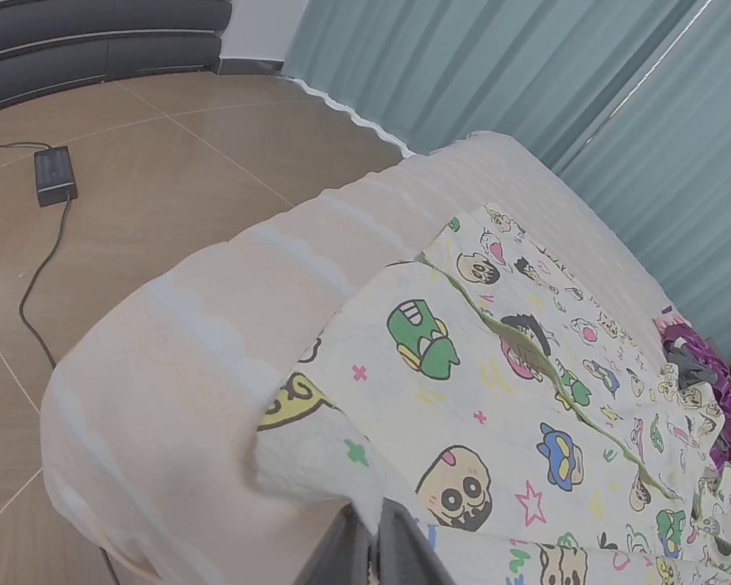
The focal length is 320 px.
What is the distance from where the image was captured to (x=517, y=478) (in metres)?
0.14

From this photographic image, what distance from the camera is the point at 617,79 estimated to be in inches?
42.78

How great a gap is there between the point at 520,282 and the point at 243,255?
0.834ft

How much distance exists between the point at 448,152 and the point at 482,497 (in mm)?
561

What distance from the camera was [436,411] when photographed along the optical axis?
14.5cm

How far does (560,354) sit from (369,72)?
1.88m

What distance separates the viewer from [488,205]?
0.41 m

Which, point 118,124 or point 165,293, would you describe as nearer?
point 165,293

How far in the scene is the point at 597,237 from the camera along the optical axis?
2.597ft

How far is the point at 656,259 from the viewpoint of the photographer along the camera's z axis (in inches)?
52.40

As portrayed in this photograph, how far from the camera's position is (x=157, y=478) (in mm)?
93

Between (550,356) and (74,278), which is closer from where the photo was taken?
(550,356)

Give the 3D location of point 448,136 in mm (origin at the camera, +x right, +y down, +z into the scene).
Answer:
(427, -829, 1628)

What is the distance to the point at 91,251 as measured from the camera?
0.56 meters

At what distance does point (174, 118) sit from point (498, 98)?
4.615ft

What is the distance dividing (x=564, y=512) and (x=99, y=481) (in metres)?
0.23

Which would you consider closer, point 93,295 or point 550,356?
point 550,356

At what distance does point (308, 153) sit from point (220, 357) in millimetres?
1296

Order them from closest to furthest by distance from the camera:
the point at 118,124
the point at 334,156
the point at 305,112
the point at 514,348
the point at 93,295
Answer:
1. the point at 514,348
2. the point at 93,295
3. the point at 118,124
4. the point at 334,156
5. the point at 305,112

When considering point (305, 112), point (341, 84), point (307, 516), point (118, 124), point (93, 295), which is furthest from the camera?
point (341, 84)

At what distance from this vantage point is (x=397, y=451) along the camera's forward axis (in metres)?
0.12

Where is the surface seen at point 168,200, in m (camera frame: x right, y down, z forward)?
(-0.502, -0.247, 0.760)

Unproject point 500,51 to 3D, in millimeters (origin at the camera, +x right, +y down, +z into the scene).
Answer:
(618, -1156, 1298)
